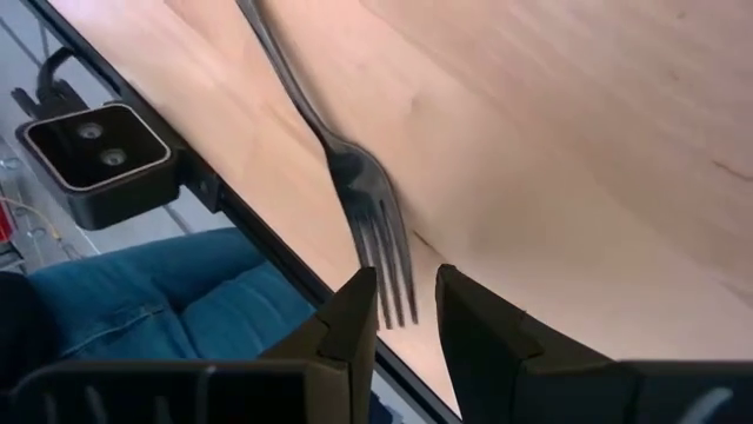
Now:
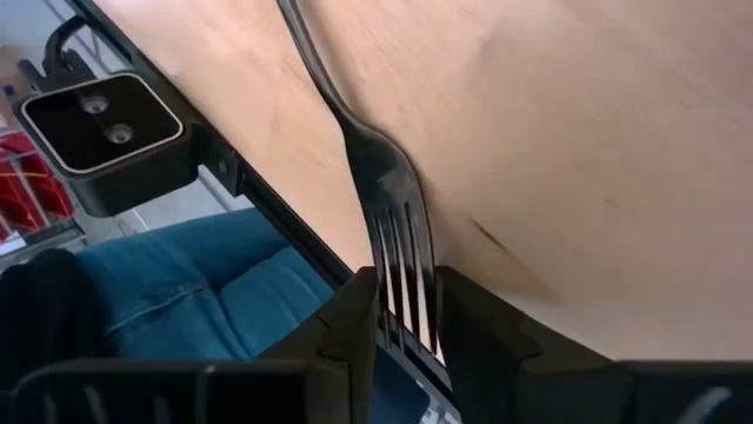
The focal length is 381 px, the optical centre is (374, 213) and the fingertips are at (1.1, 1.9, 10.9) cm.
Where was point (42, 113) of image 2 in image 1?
[41, 137]
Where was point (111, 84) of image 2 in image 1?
[104, 113]
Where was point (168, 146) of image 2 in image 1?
[158, 168]
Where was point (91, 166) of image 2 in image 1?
[89, 184]
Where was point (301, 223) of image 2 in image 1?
[276, 234]
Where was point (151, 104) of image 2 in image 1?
[141, 131]
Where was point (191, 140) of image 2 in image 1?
[176, 163]
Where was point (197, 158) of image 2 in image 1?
[177, 179]
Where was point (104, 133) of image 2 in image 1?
[99, 156]
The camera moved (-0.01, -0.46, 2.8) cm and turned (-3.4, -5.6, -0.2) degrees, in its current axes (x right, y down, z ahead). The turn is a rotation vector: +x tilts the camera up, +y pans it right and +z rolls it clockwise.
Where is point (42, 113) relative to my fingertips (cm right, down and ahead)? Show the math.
In image 1: (41, 137)
Lens distortion: small
Corrected for the turn = (41, 137) rotated by (3.4, 5.6, 0.2) degrees = (98, 119)
Disparity in x = 98 − 42 = 56 px
Pixels from centre = 98 − 374 = -276 px
Depth = (focal length × move right − pixels from centre × move ahead) ÷ disparity = (381 × (-0.01) − (-276) × 2.8) ÷ 56 = (-3.81 − (-772.8)) ÷ 56 = 768.99 ÷ 56 = 13.7 cm
Right of the camera ≈ -12.1 cm
Down from the camera ≈ -3.6 cm
Offset = (right, down, depth) − fingertips = (-12.1, -3.6, 13.7) − (1.1, 1.9, 10.9) = (-13.2, -5.5, 2.8) cm
If I closed now, would that point be between the fingertips? no
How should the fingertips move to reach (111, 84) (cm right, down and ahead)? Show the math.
In image 1: (104, 113)
Lens distortion: small
Corrected for the turn = (104, 113) rotated by (3.4, 5.6, 0.2) degrees = (153, 95)
Disparity in x = 153 − 111 = 42 px
Pixels from centre = 153 − 374 = -221 px
Depth = (focal length × move right − pixels from centre × move ahead) ÷ disparity = (381 × (-0.01) − (-221) × 2.8) ÷ 42 = (-3.81 − (-618.8)) ÷ 42 = 614.99 ÷ 42 = 14.6 cm
Right of the camera = (x − centre x) × depth ÷ focal length = (111 − 374) × 14.6 ÷ 381 = -10.1 cm
Down from the camera = (y − centre y) × depth ÷ focal length = (84 − 213) × 14.6 ÷ 381 = -4.9 cm
Offset = (right, down, depth) − fingertips = (-10.1, -4.9, 14.6) − (1.1, 1.9, 10.9) = (-11.2, -6.8, 3.7) cm
If I closed now, would that point be between the fingertips? no
